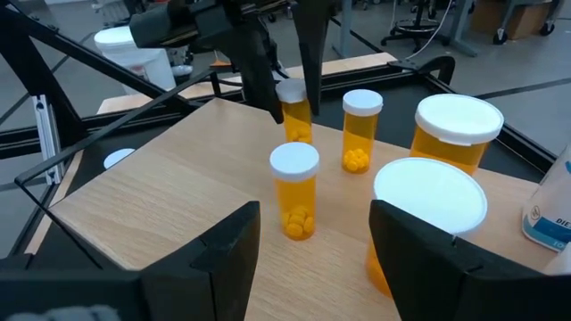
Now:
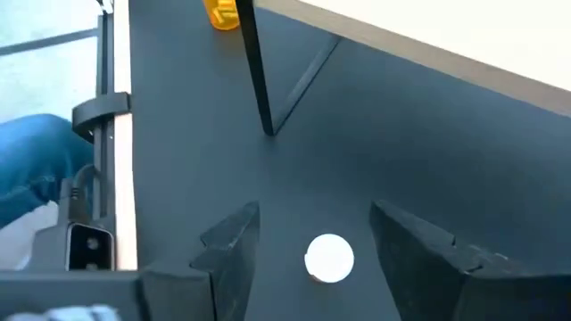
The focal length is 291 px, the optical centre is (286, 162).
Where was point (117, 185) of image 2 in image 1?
out of view
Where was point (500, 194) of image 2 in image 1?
out of view
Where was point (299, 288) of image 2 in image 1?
out of view
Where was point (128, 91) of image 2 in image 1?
[35, 252]
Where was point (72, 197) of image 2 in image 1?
out of view
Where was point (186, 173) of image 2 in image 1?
out of view
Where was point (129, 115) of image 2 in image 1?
hidden
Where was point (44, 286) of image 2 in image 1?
on the gripper
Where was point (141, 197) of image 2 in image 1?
out of view
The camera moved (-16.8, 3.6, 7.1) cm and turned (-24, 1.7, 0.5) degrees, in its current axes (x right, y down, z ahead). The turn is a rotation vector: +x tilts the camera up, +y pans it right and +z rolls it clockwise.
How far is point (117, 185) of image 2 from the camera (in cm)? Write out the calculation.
Same point in image 1: out of view, so can't triangulate
Estimated depth ≈ 25.8 cm
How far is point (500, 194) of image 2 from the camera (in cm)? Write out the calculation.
Same point in image 1: out of view, so can't triangulate
Estimated depth ≈ 23.7 cm
